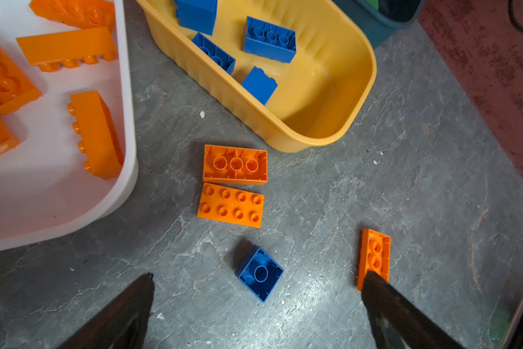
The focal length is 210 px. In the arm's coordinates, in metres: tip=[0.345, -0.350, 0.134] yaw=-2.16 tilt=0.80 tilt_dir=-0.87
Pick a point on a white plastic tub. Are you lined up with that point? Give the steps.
White plastic tub: pixel (28, 198)
Spot straight below the gripper: (221, 257)
Gap right in the image ≈ -0.159 m
Gap up in the image ≈ 0.048 m
Image right, in the arm's axes = (cos(yaw), sin(yaw)) = (cos(-2.16), sin(-2.16)) = (-0.556, -0.831)
Image up, in the arm's axes = (-sin(yaw), cos(yaw)) = (0.831, -0.556)
Move = gap right × image right + gap up × image up = -0.159 × (-0.556, -0.831) + 0.048 × (0.831, -0.556) = (0.128, 0.105) m
New position = tip + move = (0.345, -0.350) + (0.128, 0.105) = (0.473, -0.245) m
Length of the move = √(0.128² + 0.105²) = 0.166 m
Lined up (within 0.02 m)? 0.166 ≥ 0.02, so no
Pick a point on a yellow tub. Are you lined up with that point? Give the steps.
Yellow tub: pixel (307, 115)
Spot straight below the gripper: (221, 257)
Gap right in the image ≈ 0.101 m
Gap up in the image ≈ 0.154 m
Image right, in the arm's axes = (cos(yaw), sin(yaw)) = (cos(-2.16), sin(-2.16)) = (-0.556, -0.831)
Image up, in the arm's axes = (-sin(yaw), cos(yaw)) = (0.831, -0.556)
Move = gap right × image right + gap up × image up = 0.101 × (-0.556, -0.831) + 0.154 × (0.831, -0.556) = (0.072, -0.170) m
New position = tip + move = (0.345, -0.350) + (0.072, -0.170) = (0.417, -0.520) m
Length of the move = √(0.072² + (-0.170)²) = 0.185 m
Lined up (within 0.02 m)? 0.185 ≥ 0.02, so no
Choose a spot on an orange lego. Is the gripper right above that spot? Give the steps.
Orange lego: pixel (227, 204)
Spot straight below the gripper: (221, 257)
Gap right in the image ≈ 0.003 m
Gap up in the image ≈ 0.046 m
Image right, in the arm's axes = (cos(yaw), sin(yaw)) = (cos(-2.16), sin(-2.16)) = (-0.556, -0.831)
Image up, in the arm's axes = (-sin(yaw), cos(yaw)) = (0.831, -0.556)
Move = gap right × image right + gap up × image up = 0.003 × (-0.556, -0.831) + 0.046 × (0.831, -0.556) = (0.037, -0.028) m
New position = tip + move = (0.345, -0.350) + (0.037, -0.028) = (0.382, -0.378) m
Length of the move = √(0.037² + (-0.028)²) = 0.046 m
Lined up (within 0.02 m)? 0.046 ≥ 0.02, so no
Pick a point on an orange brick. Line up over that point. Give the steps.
Orange brick: pixel (57, 3)
Spot straight below the gripper: (221, 257)
Gap right in the image ≈ -0.171 m
Gap up in the image ≈ 0.223 m
Image right, in the arm's axes = (cos(yaw), sin(yaw)) = (cos(-2.16), sin(-2.16)) = (-0.556, -0.831)
Image up, in the arm's axes = (-sin(yaw), cos(yaw)) = (0.831, -0.556)
Move = gap right × image right + gap up × image up = -0.171 × (-0.556, -0.831) + 0.223 × (0.831, -0.556) = (0.280, 0.018) m
New position = tip + move = (0.345, -0.350) + (0.280, 0.018) = (0.625, -0.332) m
Length of the move = √(0.280² + 0.018²) = 0.281 m
Lined up before moving (within 0.02 m)? 0.281 ≥ 0.02, so no
